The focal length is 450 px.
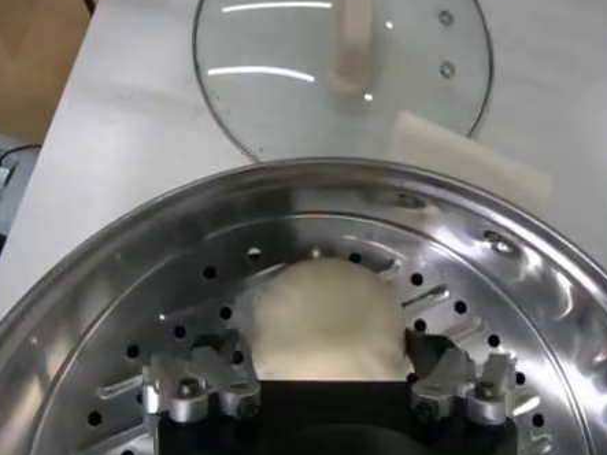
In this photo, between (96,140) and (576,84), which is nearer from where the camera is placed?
(96,140)

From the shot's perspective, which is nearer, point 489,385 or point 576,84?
point 489,385

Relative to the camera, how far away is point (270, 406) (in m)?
0.154

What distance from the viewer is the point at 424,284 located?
0.254 metres

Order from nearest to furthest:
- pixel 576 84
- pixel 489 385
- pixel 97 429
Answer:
pixel 489 385
pixel 97 429
pixel 576 84

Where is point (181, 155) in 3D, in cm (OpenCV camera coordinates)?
(-10.7, -6.3, 39.2)

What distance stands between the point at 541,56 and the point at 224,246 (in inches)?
14.92

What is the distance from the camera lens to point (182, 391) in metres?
0.147

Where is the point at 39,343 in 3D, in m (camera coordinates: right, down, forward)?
(-0.129, 0.057, 0.216)

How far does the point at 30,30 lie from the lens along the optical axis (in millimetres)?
1176

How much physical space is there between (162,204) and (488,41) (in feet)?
1.199

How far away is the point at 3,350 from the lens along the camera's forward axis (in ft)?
0.662

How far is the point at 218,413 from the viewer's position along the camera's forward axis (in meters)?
0.149

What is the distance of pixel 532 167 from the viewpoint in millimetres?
416

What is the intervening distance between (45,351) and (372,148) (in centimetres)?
29.8

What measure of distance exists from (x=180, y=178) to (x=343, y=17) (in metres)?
0.206

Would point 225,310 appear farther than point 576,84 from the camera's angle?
No

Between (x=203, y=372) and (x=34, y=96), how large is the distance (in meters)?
1.241

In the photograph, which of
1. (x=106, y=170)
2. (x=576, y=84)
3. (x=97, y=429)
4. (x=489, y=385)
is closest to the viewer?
(x=489, y=385)

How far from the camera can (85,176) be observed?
38.3cm

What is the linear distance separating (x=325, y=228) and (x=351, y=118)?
0.617 ft

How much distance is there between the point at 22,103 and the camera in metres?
1.136

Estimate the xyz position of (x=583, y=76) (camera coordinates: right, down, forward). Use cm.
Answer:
(27.3, -14.8, 43.8)
